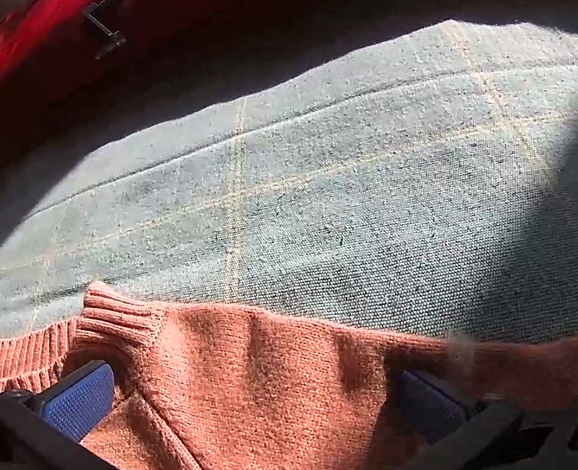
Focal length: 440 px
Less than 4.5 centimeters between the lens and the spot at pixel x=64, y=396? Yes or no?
no
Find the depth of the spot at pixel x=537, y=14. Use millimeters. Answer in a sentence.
In camera coordinates, the spot at pixel x=537, y=14 has a depth of 258 millimeters.
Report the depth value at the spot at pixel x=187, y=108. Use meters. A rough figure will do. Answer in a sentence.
The camera sees the spot at pixel x=187, y=108 at a depth of 0.34 meters.
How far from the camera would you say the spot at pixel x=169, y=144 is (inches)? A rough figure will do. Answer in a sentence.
The distance between the lens and the spot at pixel x=169, y=144 is 12 inches.
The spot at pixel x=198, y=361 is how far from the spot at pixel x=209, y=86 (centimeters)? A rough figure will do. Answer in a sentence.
From the spot at pixel x=209, y=86 to the spot at pixel x=198, y=361 it is 25 centimeters.
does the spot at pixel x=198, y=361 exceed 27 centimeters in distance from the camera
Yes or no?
no
